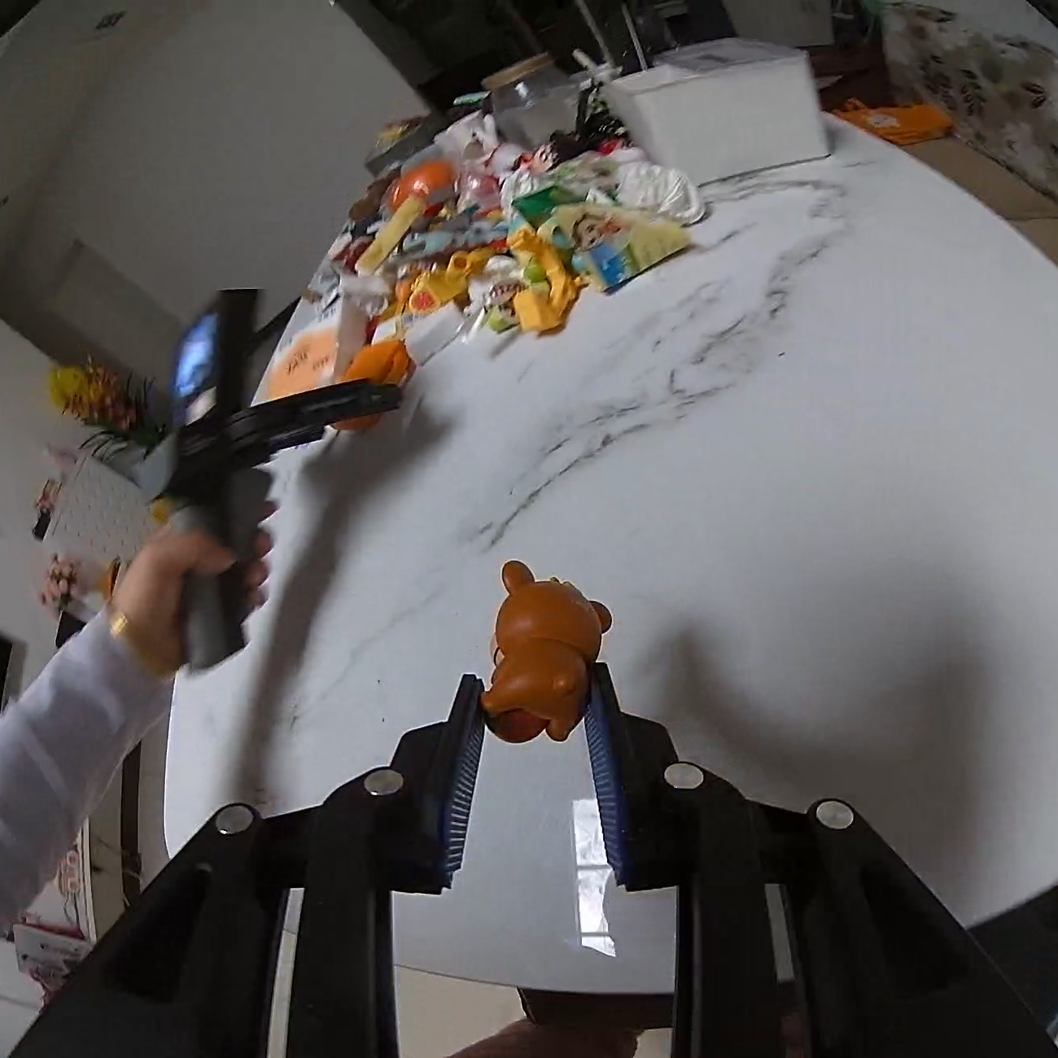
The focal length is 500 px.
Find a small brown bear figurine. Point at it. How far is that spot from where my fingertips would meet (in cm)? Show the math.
Where the fingertips would meet: at (540, 703), depth ≈ 12.9 cm
Small brown bear figurine: at (551, 630), depth ≈ 12.7 cm
Forward = object depth − fingertip depth = 12.7 − 12.9 = -0.2 cm
Right of the fingertips ≈ 0.3 cm
Down from the fingertips ≈ -2.0 cm
Straight-line distance = √(forward² + right² + down²) = √((-0.2)² + 0.3² + (-2.0)²) = 2.0 cm
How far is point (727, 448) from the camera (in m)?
0.216
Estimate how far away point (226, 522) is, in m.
0.249
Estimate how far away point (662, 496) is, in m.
0.223
